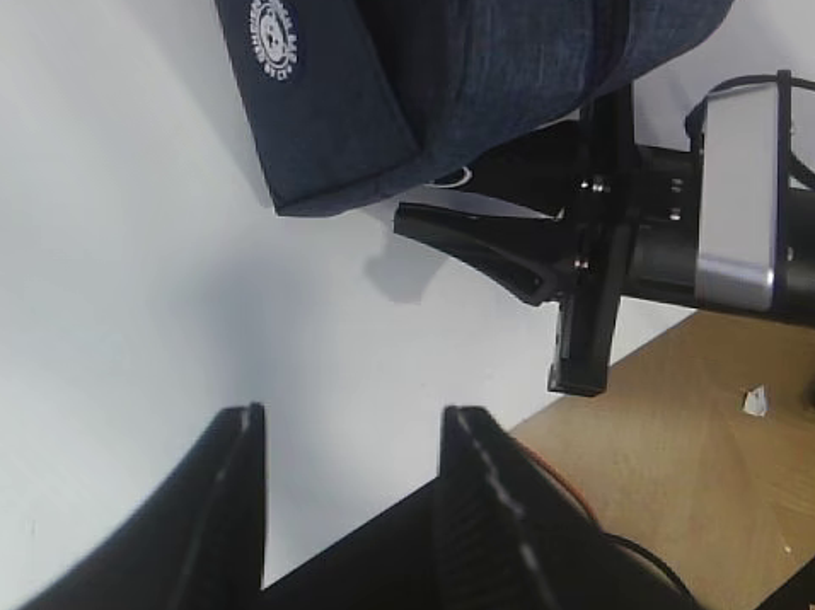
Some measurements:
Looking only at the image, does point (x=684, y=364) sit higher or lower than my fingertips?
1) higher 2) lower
1
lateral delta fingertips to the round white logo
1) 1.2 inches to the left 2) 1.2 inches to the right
1
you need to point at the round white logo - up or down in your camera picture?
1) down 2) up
2
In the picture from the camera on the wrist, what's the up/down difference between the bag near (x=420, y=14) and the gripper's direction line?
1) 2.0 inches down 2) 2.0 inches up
2
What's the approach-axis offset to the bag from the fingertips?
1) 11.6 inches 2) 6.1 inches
2
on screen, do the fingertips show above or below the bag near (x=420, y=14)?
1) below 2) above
1
